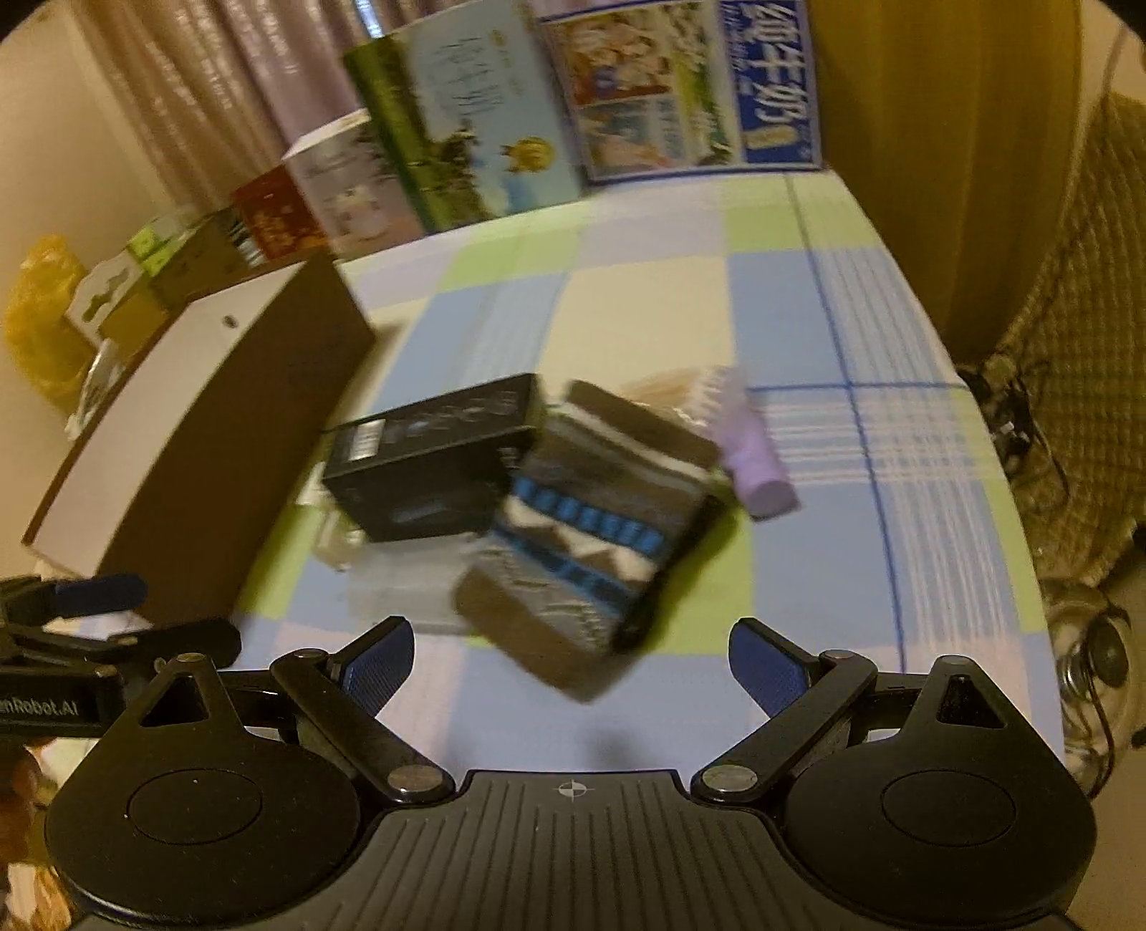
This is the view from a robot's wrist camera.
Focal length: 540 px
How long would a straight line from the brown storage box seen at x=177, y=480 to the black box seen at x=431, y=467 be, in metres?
About 0.192 metres, straight-line.
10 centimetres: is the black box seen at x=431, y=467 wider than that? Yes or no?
no
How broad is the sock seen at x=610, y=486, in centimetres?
8.2 centimetres, roughly.
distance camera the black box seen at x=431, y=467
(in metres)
It's about 0.271 metres away.
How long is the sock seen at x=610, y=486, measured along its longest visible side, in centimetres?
Somewhere around 13.6 centimetres.
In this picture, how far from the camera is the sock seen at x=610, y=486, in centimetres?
Maybe 26.3 centimetres.
